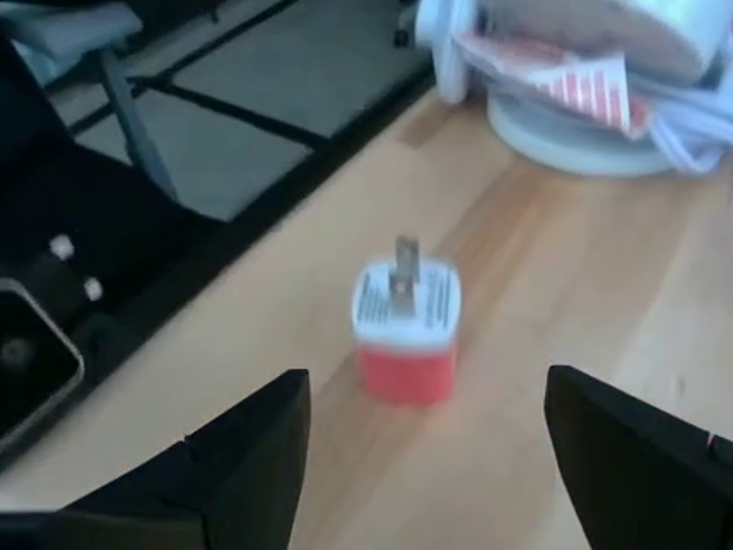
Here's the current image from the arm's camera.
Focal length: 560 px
Measured across, the pink-and-white power adapter comes to 2.9 cm.
Looking through the camera, the pink-and-white power adapter is about 15.1 cm away.
